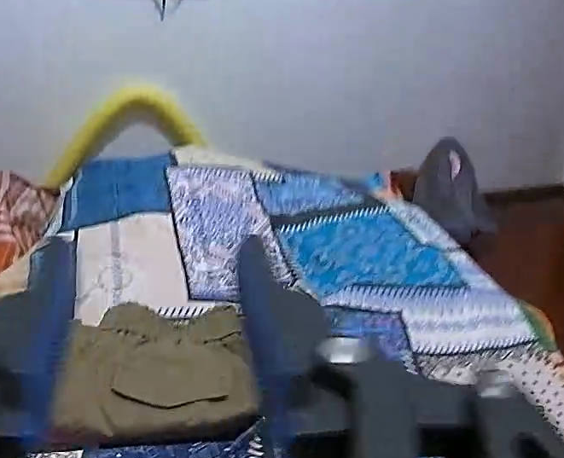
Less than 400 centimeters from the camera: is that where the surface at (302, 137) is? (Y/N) Y
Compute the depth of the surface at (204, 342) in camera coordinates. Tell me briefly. It's 60.2 centimeters away.
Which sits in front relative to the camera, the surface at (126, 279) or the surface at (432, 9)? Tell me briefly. That would be the surface at (126, 279).
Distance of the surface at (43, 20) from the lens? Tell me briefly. The surface at (43, 20) sits about 142.9 centimeters away.
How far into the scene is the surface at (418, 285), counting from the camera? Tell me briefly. 75.8 centimeters or so.
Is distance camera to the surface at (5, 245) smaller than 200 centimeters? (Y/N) Y
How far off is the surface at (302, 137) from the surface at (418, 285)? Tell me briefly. It's about 123.0 centimeters.
